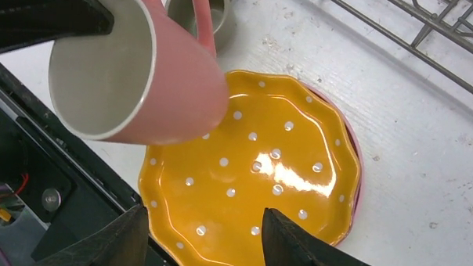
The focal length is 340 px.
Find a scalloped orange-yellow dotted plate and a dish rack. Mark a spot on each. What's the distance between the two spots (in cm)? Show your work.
Scalloped orange-yellow dotted plate: pixel (274, 160), depth ≈ 30.9 cm
Dish rack: pixel (456, 9), depth ≈ 30.3 cm
Difference across the image ≈ 21.3 cm
Depth difference = 30.9 - 30.3 = 0.6 cm
Straight-line distance = sqrt(difference across the image^2 + depth difference^2) = sqrt(21.3^2 + 0.6^2) = 21.3 cm
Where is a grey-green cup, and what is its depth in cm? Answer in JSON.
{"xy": [175, 4], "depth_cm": 34.3}
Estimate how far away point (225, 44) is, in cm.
36.7
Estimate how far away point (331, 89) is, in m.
0.337
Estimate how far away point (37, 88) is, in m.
0.454
